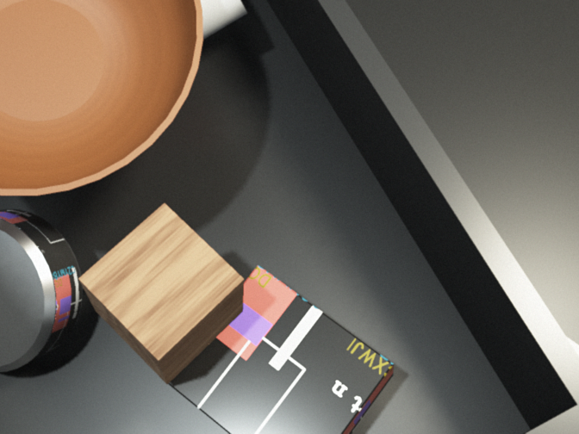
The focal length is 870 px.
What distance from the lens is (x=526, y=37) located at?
1.718 ft

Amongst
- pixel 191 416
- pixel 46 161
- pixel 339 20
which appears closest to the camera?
pixel 339 20

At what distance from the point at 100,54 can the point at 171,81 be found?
0.167 ft

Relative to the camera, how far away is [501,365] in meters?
0.435

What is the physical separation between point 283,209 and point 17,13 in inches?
7.07

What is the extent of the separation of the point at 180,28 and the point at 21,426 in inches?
9.24

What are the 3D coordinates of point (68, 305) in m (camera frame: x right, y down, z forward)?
(-0.117, 0.047, 0.455)

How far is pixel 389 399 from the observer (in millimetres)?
461

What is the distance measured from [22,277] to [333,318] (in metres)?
0.167

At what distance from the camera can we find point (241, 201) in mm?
504

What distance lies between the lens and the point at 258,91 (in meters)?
0.526

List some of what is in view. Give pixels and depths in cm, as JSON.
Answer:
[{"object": "can", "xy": [0, 288], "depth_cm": 44.7}, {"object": "box", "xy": [283, 368], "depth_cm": 42.5}, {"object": "block", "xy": [164, 292], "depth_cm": 38.4}]

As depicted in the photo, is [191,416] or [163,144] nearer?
[191,416]

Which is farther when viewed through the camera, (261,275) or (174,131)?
(174,131)

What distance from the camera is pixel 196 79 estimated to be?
20.97 inches

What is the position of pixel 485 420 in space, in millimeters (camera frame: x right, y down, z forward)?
(101, 105, 452)

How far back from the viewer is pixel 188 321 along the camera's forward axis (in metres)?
0.379

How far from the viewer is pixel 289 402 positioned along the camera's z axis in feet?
1.378
